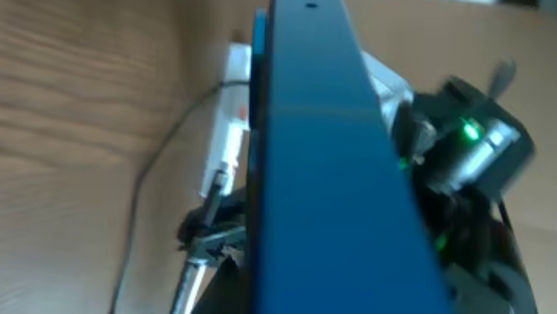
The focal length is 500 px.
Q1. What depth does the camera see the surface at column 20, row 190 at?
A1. 0.330 m

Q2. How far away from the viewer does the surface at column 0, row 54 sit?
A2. 0.282 m

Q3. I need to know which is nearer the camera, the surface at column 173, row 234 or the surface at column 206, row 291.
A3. the surface at column 206, row 291

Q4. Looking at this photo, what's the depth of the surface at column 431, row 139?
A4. 0.311 m

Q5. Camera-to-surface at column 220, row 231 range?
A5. 0.229 m

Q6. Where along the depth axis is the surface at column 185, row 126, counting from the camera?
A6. 0.565 m

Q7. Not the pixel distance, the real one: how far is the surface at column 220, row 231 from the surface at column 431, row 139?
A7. 0.153 m

